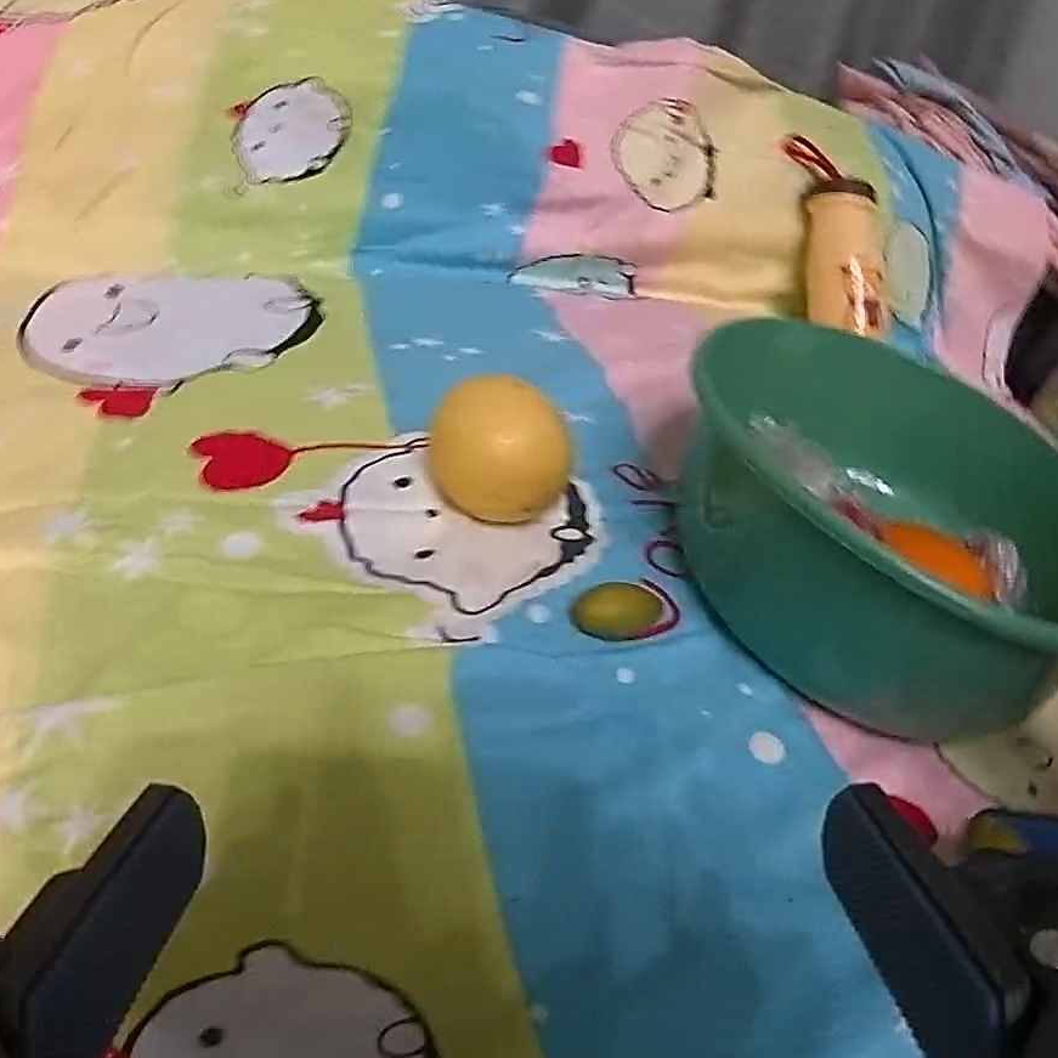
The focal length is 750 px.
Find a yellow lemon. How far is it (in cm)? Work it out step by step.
Pixel: (501, 448)
Opposite edges: (498, 524), (503, 374)
Size in pixels = sqrt((503 - 498)^2 + (524 - 374)^2) = 150 px
Actual size ≈ 5.5 cm
Depth = focal length * actual size / size in pixels = 750 * 5.5 / 150 = 27.5 cm
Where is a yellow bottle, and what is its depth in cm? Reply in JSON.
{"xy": [844, 266], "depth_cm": 51.8}
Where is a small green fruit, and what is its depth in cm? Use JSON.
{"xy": [620, 612], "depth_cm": 23.9}
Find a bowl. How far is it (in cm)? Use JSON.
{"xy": [875, 637], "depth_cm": 20.2}
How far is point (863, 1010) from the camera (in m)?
0.15
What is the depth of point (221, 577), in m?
0.22
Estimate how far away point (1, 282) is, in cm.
34.3
